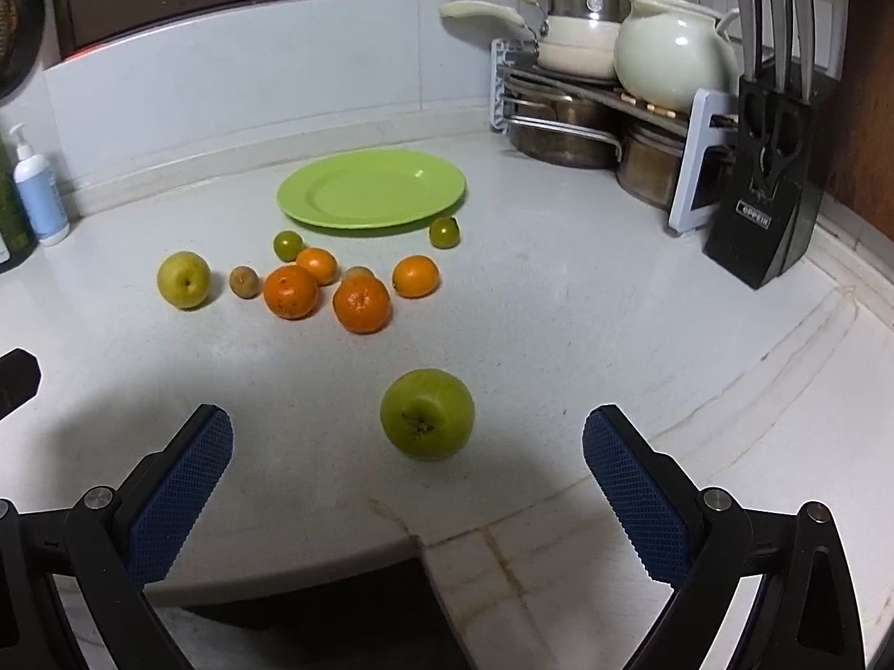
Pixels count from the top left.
Camera's view: is rightward or leftward the way to push the yellow-green apple at column 183, row 278 so it ends up touching the green apple at column 427, row 413? Return JSON.
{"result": "rightward"}
To tow the pot rack at column 699, row 160 toward the nearer side edge of the picture, do you pull it right? Return JSON.
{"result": "yes"}
Judging sizes from this photo as if everything were the same distance away, would you underestimate or overestimate the size of the green apple at column 427, row 413 relative to the yellow-green apple at column 183, row 278? Return JSON.
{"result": "overestimate"}
Tapping the green apple at column 427, row 413 on its right side as the camera sees it: will that move the green apple at column 427, row 413 away from the yellow-green apple at column 183, row 278? Return JSON.
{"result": "no"}
